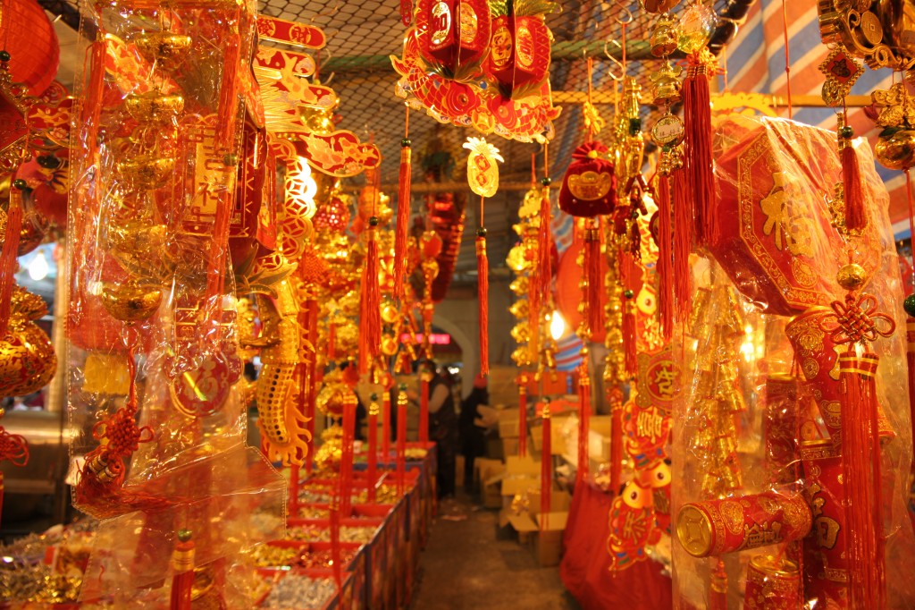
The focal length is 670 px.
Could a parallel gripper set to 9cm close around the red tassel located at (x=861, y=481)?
yes
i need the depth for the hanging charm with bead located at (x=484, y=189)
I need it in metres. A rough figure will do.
~1.04m
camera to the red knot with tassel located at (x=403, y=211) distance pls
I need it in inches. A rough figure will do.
~40in
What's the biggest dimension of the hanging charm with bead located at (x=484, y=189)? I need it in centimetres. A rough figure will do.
~37cm
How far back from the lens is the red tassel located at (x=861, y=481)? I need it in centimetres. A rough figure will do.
~66cm
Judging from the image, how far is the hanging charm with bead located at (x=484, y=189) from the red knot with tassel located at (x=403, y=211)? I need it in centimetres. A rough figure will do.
~13cm
